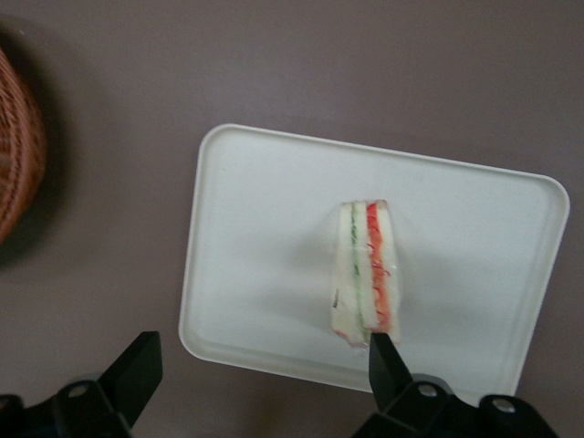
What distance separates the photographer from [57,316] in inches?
16.64

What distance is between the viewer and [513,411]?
9.1 centimetres

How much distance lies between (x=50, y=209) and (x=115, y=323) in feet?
0.495

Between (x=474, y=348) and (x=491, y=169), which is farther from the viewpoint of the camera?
(x=474, y=348)

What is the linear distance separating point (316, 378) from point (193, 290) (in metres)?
0.171

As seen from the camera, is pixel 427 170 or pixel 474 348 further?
pixel 474 348

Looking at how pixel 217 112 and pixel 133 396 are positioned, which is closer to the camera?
pixel 133 396

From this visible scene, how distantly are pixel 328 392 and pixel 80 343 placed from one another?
0.303m

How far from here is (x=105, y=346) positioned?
42.4cm

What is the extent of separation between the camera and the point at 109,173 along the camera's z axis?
390 millimetres

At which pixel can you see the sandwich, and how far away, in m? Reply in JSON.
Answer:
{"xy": [365, 275], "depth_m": 0.316}

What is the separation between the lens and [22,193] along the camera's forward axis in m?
0.339

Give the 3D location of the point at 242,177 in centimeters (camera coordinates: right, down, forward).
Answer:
(-5.6, -5.0, 37.9)

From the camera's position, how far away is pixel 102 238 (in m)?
0.403

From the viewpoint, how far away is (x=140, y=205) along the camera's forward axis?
393 mm

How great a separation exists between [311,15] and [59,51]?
269 mm

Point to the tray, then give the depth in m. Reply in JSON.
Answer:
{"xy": [256, 237], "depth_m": 0.387}

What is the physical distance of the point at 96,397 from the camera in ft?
0.335

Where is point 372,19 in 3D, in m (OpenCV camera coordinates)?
(0.077, -0.201, 0.346)

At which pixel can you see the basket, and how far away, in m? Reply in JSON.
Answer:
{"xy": [18, 147], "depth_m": 0.332}
